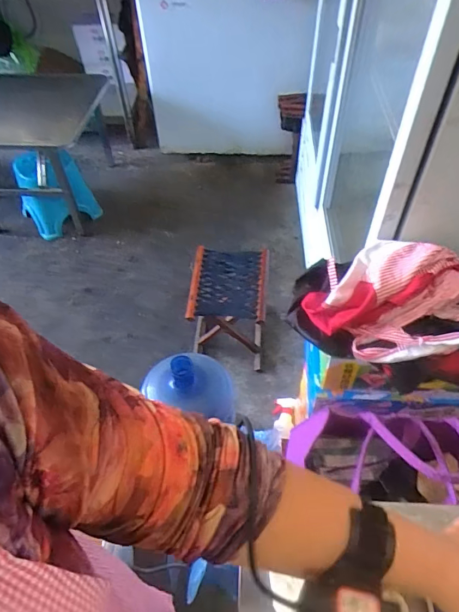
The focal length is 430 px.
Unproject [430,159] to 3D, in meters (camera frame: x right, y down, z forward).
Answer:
(0.336, -0.244, 0.726)

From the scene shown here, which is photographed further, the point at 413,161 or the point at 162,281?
the point at 162,281

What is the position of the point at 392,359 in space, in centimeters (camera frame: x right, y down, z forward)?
(26.7, 8.8, 71.1)

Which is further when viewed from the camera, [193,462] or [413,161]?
[413,161]

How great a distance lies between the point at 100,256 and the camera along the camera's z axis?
6.070 ft

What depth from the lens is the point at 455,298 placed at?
72.9 cm

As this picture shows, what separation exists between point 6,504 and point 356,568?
25.1 centimetres

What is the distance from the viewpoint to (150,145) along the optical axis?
7.233 feet

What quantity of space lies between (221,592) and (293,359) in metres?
0.74

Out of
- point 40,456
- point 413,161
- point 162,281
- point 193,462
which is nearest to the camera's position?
point 40,456

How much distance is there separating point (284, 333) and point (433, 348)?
1.04 metres

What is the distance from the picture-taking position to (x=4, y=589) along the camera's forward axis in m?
0.19

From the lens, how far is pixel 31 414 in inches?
8.54

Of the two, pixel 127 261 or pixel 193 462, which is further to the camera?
pixel 127 261

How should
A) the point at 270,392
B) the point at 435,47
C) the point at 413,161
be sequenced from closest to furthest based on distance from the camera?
the point at 435,47
the point at 413,161
the point at 270,392

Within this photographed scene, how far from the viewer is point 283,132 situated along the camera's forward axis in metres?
2.06

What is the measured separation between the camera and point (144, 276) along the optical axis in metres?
1.81

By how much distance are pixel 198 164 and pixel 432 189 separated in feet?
5.33

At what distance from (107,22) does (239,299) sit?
1388 millimetres

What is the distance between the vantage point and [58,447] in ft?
0.75

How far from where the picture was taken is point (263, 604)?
0.56 meters

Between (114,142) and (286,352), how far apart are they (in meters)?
1.41

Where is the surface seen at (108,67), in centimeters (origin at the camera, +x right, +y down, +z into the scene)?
(-58.0, -114.0, 207.7)
